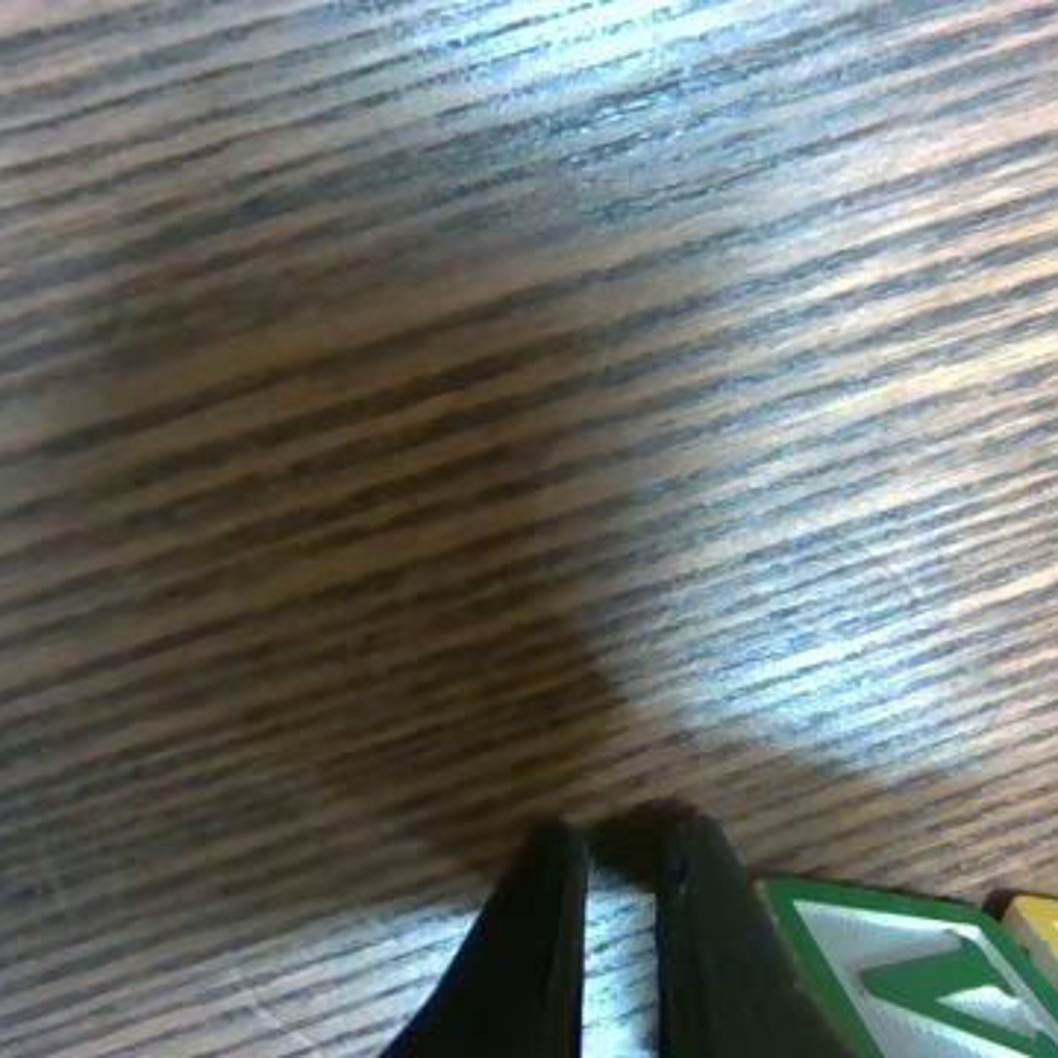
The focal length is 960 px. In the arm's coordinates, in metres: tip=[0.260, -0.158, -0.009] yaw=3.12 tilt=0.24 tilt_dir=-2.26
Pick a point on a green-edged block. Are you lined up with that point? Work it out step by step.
Green-edged block: at (936, 988)
Going straight down, the gripper lands at: (596, 857)
Gap right in the picture ≈ 0.028 m
Gap up in the picture ≈ -0.004 m
Picture right, in the arm's axes = (cos(yaw), sin(yaw)) = (cos(3.12), sin(3.12)) = (-1.000, 0.022)
Picture up, in the arm's axes = (-sin(yaw), cos(yaw)) = (-0.022, -1.000)
Move = gap right · picture right + gap up · picture up = 0.028 · (-1.000, 0.022) + (-0.004) · (-0.022, -1.000) = (-0.028, 0.005) m
Goal = tip + move = (0.260, -0.158) + (-0.028, 0.005) = (0.232, -0.153) m
Distance to move = √((-0.028)² + 0.005²) = 0.028 m
Lined up (within 0.02 m)? 0.028 ≥ 0.02, so no
